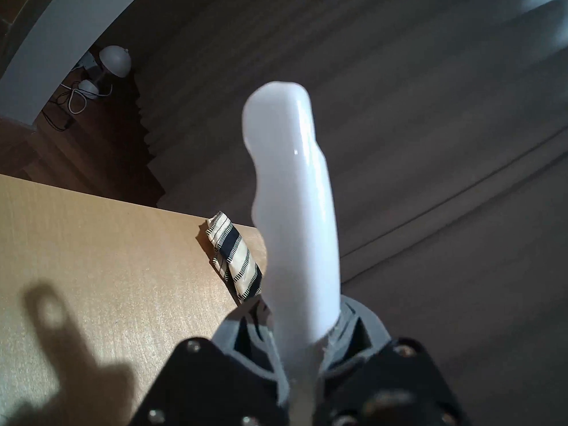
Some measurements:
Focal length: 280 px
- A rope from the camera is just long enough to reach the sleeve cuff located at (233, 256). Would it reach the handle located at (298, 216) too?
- Yes.
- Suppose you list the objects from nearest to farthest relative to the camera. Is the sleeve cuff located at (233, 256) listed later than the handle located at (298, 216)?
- Yes.
